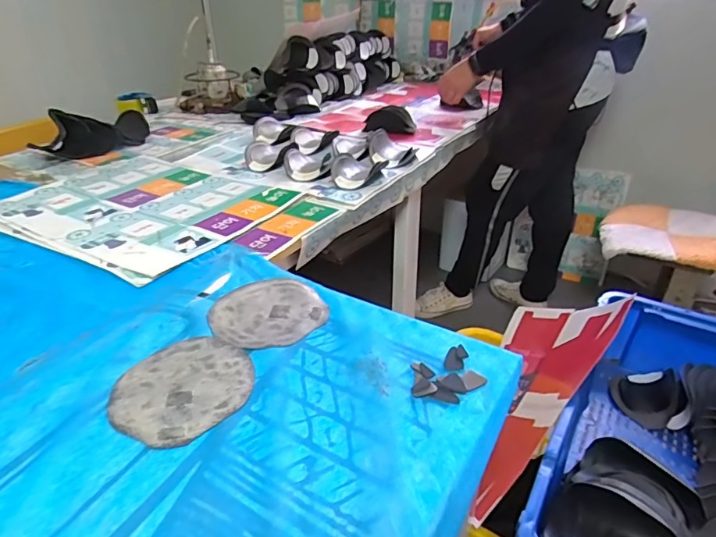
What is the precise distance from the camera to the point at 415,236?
4.728ft

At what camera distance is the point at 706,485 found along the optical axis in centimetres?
78.2

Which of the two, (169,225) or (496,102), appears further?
(496,102)

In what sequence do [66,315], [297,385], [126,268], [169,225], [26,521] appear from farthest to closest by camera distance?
[169,225], [126,268], [66,315], [297,385], [26,521]

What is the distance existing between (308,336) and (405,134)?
1.018 meters

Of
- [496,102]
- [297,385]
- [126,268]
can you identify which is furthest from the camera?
[496,102]

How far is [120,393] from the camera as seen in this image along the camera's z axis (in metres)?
0.539

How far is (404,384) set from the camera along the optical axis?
535 millimetres

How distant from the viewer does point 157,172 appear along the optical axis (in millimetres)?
1209

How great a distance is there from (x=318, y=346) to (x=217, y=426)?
6.11 inches

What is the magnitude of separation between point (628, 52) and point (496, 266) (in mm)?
1164

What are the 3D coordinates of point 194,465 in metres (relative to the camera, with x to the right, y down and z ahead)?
(-0.155, 0.186, 0.454)

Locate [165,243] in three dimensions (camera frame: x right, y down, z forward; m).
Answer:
(-0.334, -0.044, 0.840)

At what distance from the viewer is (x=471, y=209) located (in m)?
1.855

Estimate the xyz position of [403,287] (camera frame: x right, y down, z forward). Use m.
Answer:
(0.137, 0.058, 1.461)

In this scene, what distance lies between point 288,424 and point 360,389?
0.279 ft

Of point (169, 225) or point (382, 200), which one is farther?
point (382, 200)

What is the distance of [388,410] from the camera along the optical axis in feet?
1.638

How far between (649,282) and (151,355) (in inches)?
85.76

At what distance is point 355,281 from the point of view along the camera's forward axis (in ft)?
8.231

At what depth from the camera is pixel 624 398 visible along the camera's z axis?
102.1 centimetres

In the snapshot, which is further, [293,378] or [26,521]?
[293,378]

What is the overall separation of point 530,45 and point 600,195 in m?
1.041
